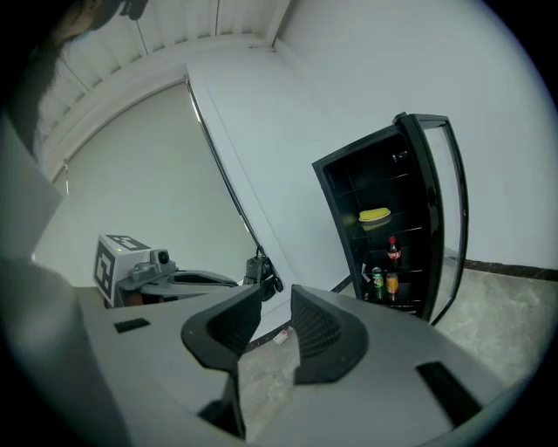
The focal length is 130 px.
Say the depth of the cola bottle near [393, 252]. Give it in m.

From where the picture was taken, the cola bottle near [393, 252] is about 0.485 m away.

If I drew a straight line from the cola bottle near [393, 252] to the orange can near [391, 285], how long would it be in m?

From the cola bottle near [393, 252] to the orange can near [391, 285] it is 0.245 m.

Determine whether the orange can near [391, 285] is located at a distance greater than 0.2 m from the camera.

Yep

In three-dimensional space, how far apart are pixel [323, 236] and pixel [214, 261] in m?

Straight-line distance, pixel [323, 236] to pixel [214, 261]: 0.902 m.

